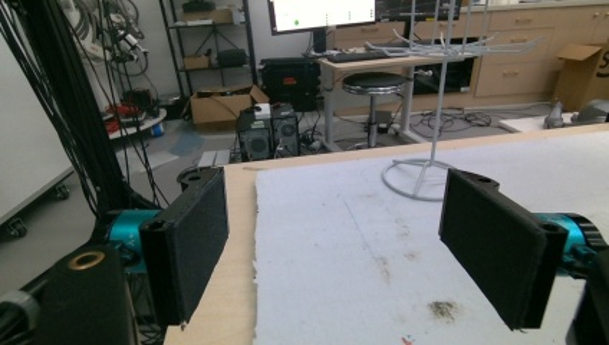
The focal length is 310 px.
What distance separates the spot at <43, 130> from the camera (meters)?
The depth is 1.859 m.
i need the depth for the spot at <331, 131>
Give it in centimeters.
The depth is 208.8 cm.
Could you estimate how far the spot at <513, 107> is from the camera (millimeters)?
I'd say 2872 mm.
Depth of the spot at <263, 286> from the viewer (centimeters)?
33.7 cm.
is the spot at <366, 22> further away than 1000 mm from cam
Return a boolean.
true
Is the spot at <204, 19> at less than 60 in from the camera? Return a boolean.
false
